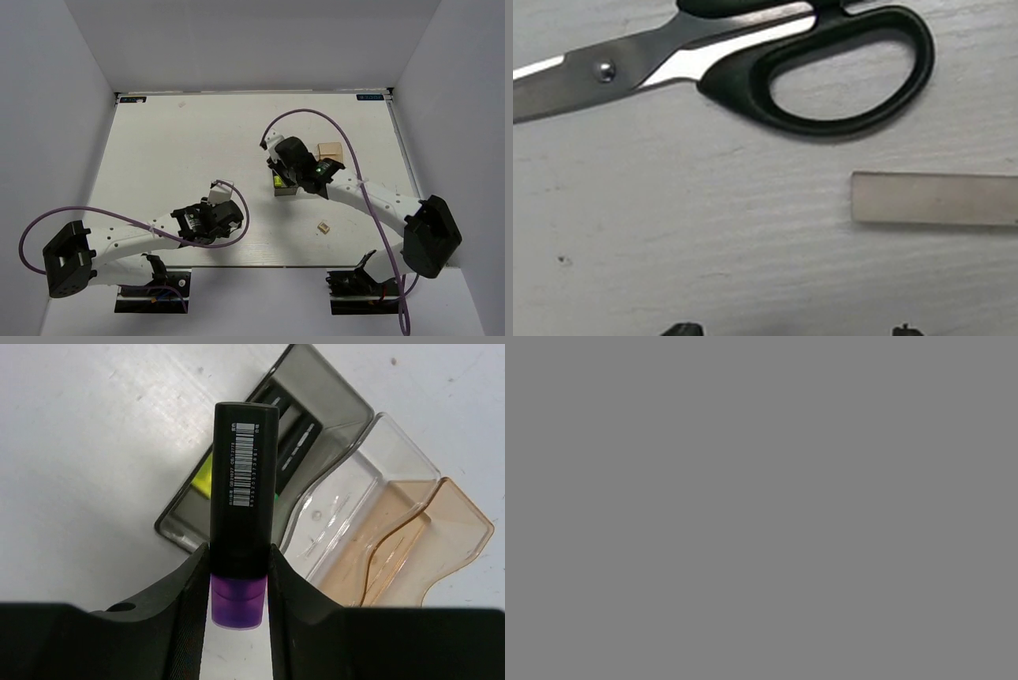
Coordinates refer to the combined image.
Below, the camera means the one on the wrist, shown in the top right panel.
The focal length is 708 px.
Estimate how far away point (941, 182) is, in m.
0.175
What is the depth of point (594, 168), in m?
0.198
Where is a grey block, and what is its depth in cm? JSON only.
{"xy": [959, 202], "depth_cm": 17.6}
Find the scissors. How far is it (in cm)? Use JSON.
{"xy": [709, 49], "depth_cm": 18.5}
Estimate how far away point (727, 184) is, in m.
0.197
